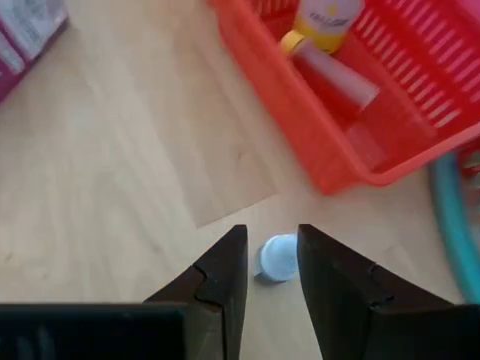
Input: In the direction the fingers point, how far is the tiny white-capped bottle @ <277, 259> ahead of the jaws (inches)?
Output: 0.9 inches
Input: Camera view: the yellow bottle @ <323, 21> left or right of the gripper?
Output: right
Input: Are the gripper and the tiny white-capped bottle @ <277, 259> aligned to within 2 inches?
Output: yes
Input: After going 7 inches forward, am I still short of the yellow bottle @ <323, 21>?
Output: no
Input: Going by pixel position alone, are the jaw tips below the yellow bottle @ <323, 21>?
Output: yes
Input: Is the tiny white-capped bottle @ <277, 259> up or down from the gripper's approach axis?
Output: down
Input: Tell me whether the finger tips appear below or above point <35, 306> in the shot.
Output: above
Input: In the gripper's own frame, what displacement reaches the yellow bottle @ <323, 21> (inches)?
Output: 1.5 inches right, 3.0 inches up, 4.2 inches forward
